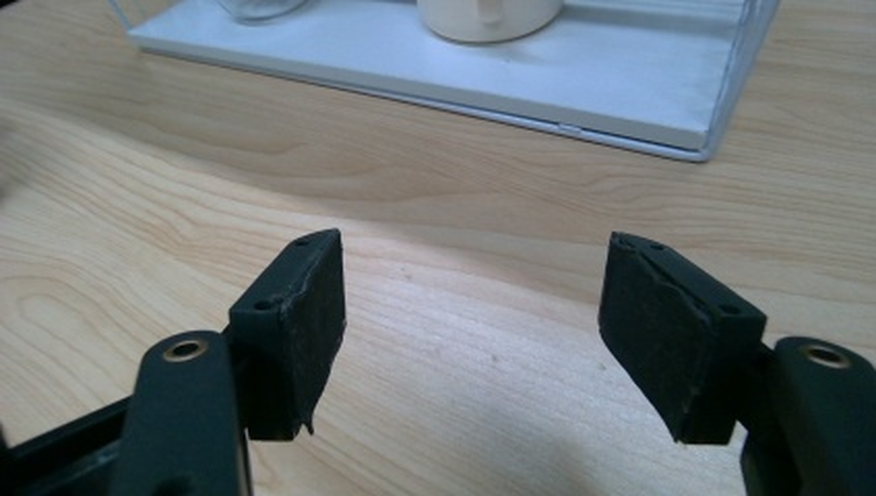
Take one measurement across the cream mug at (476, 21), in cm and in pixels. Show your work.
Actual span: about 6.7 cm
Endpoints: (424, 21), (548, 21)
Span in pixels = 548 - 424 = 124 px
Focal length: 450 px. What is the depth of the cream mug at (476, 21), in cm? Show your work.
Distance = focal length * actual span / span in pixels = 450 * 6.7 / 124 = 24.3 cm
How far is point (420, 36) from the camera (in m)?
0.259
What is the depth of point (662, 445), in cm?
12.4
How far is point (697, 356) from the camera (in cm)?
7.1
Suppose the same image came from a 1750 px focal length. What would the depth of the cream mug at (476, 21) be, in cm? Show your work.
Distance = focal length * actual span / span in pixels = 1750 * 6.7 / 124 = 94.6 cm
